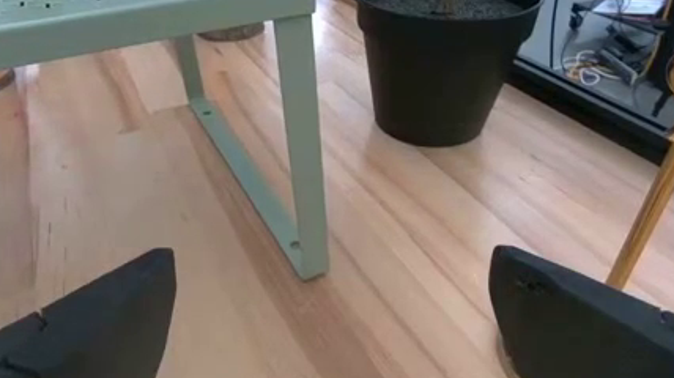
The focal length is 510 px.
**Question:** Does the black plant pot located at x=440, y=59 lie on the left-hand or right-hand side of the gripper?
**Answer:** right

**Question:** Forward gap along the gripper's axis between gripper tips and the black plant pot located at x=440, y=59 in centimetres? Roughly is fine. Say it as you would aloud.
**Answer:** twenty-two centimetres

